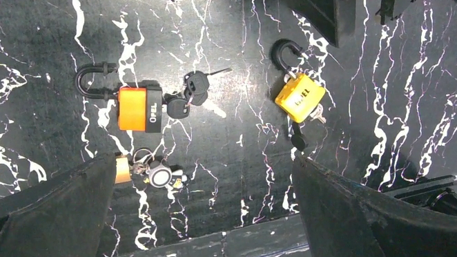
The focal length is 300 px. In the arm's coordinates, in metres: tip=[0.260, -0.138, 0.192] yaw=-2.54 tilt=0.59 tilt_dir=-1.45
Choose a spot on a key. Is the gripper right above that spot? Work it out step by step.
Key: pixel (179, 108)
Where the gripper would land: (156, 87)
Offset right in the image ≈ 0.022 m
Offset up in the image ≈ -0.024 m
Image right, in the arm's axes = (cos(yaw), sin(yaw)) = (cos(-2.54), sin(-2.54)) = (-0.824, -0.566)
Image up, in the arm's axes = (-sin(yaw), cos(yaw)) = (0.566, -0.824)
Move = offset right × image right + offset up × image up = 0.022 × (-0.824, -0.566) + (-0.024) × (0.566, -0.824) = (-0.032, 0.007) m
Target = tip + move = (0.260, -0.138) + (-0.032, 0.007) = (0.228, -0.131) m
Length of the move = √((-0.032)² + 0.007²) = 0.033 m
Lined up (within 0.02 m)? 0.033 ≥ 0.02, so no
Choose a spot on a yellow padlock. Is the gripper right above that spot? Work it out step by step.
Yellow padlock: pixel (301, 95)
Where the gripper would land: (156, 87)
Offset right in the image ≈ 0.159 m
Offset up in the image ≈ -0.017 m
Image right, in the arm's axes = (cos(yaw), sin(yaw)) = (cos(-2.54), sin(-2.54)) = (-0.824, -0.566)
Image up, in the arm's axes = (-sin(yaw), cos(yaw)) = (0.566, -0.824)
Move = offset right × image right + offset up × image up = 0.159 × (-0.824, -0.566) + (-0.017) × (0.566, -0.824) = (-0.141, -0.076) m
Target = tip + move = (0.260, -0.138) + (-0.141, -0.076) = (0.119, -0.214) m
Length of the move = √((-0.141)² + (-0.076)²) = 0.160 m
Lined up (within 0.02 m)? 0.160 ≥ 0.02, so no
